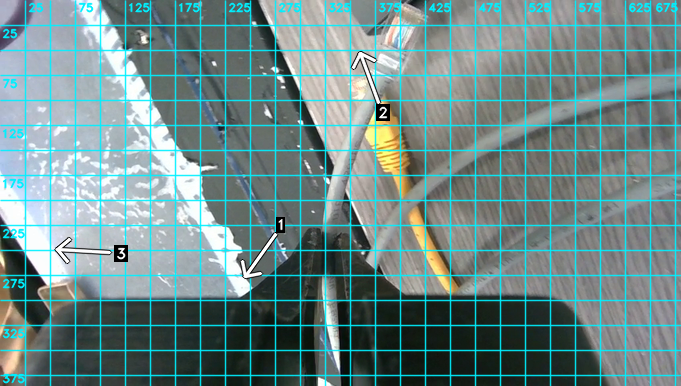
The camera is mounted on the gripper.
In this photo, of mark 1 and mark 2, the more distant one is mark 1.
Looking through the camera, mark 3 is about 43.4 cm away.
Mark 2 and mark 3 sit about 47.8 cm from each other.
